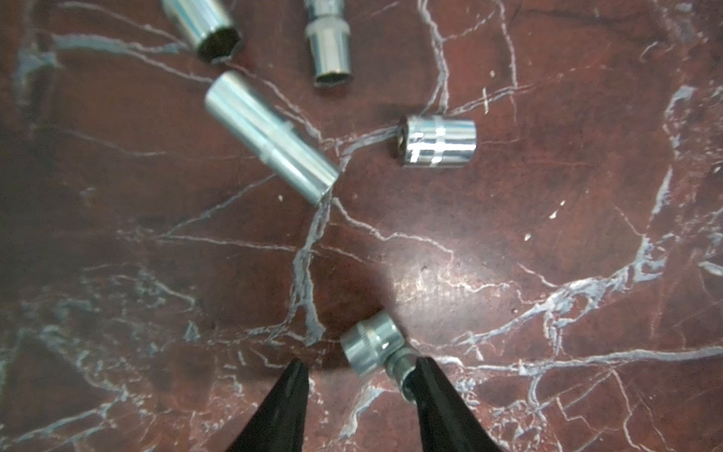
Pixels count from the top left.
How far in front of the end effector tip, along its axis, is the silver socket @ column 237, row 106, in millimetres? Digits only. 27
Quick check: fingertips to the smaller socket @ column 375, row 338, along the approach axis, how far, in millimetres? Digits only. 10
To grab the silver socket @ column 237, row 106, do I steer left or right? left
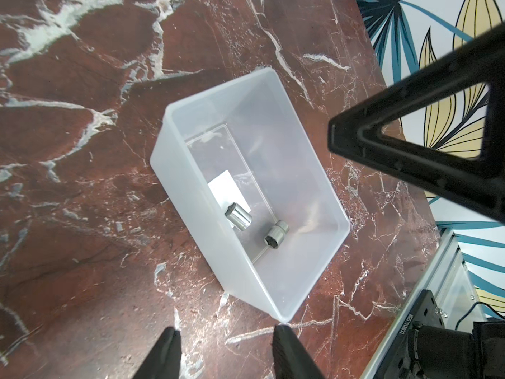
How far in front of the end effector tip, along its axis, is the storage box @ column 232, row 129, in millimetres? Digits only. 187
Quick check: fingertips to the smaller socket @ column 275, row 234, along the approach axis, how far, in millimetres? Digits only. 132
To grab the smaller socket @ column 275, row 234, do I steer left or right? right
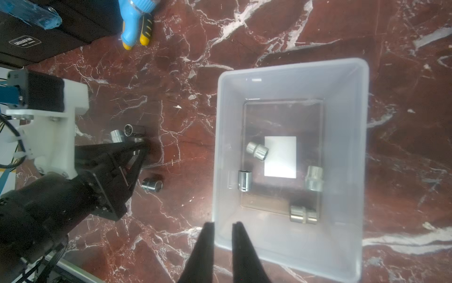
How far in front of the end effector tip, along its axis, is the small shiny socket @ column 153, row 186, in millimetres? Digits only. 123
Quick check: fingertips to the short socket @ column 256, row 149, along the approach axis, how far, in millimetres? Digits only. 94
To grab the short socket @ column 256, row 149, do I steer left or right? right
